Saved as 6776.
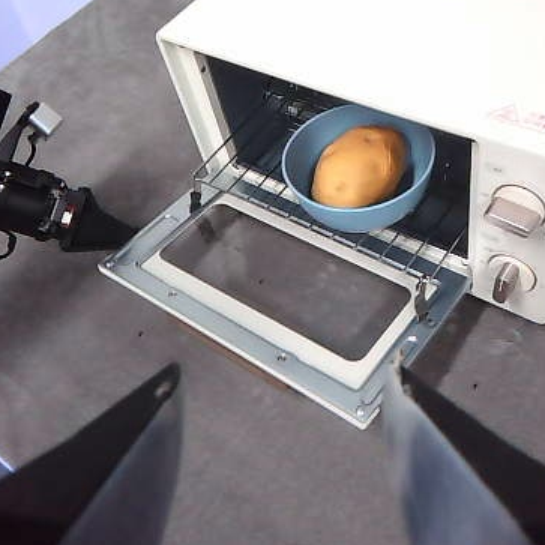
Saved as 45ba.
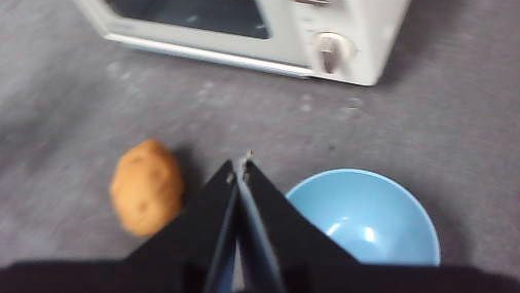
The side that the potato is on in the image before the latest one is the right.
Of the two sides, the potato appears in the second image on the left.
